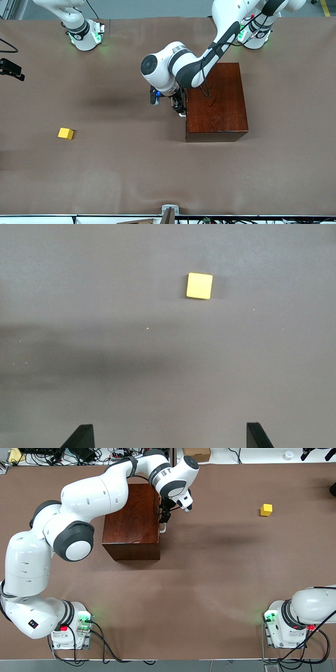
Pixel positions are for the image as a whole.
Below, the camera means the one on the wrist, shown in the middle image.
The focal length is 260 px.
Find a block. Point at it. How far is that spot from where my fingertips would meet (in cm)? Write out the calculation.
Where the fingertips would meet: pixel (170, 428), depth ≈ 16.4 cm
Block: pixel (200, 285), depth ≈ 53.7 cm
Ahead = object depth - fingertip depth = 53.7 - 16.4 = 37.3 cm
Right of the fingertips ≈ 3.6 cm
Down from the fingertips ≈ -16.1 cm
Straight-line distance = sqrt(ahead^2 + right^2 + down^2) = sqrt(37.3^2 + 3.6^2 + (-16.1)^2) = 40.8 cm
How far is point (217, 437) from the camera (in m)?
0.650
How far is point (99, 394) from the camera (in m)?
0.641
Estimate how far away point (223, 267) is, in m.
0.571
